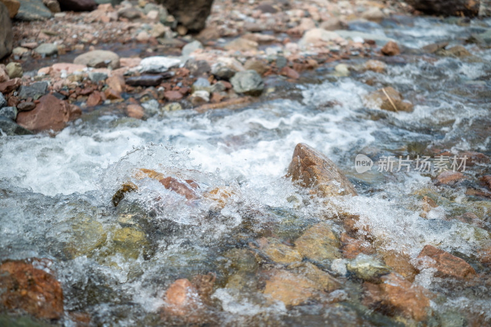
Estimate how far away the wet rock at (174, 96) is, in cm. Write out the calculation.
Edges: (163, 96), (182, 96)
True span ≈ 26.5 cm
Span in the image = 182 - 163 = 19 px
Focal length ≈ 360 px
Depth = focal length · true span / span in the image = 360 · 26.5 / 19 = 502.1 cm
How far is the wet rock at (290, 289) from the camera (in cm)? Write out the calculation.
Edges: (266, 280), (312, 297)
True span ≈ 27.7 cm
Span in the image = √((312 - 266)² + (297 - 280)²) = 49 px
Depth = focal length · true span / span in the image = 360 · 27.7 / 49 = 203.5 cm
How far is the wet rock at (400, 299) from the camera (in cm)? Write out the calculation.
Edges: (364, 282), (429, 308)
True span ≈ 38.5 cm
Span in the image = √((429 - 364)² + (308 - 282)²) = 70 px
Depth = focal length · true span / span in the image = 360 · 38.5 / 70 = 198.0 cm
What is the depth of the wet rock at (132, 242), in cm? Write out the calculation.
Edges: (113, 242), (148, 242)
True span ≈ 23.0 cm
Span in the image = 148 - 113 = 35 px
Depth = focal length · true span / span in the image = 360 · 23.0 / 35 = 236.6 cm
